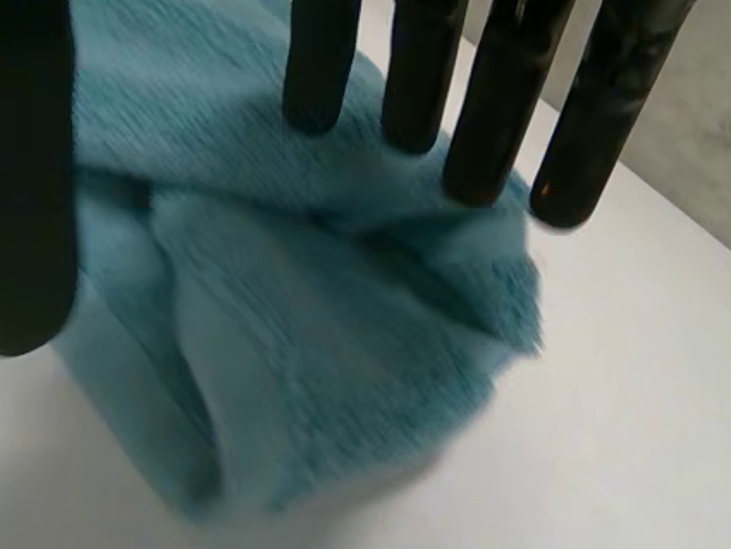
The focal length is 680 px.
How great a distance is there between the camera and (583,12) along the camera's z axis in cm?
64.1

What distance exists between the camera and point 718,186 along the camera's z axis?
2.040 ft

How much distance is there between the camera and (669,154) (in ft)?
2.085

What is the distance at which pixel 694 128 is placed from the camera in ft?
2.038

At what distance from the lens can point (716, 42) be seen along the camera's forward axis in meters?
0.597

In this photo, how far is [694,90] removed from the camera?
61.5 centimetres
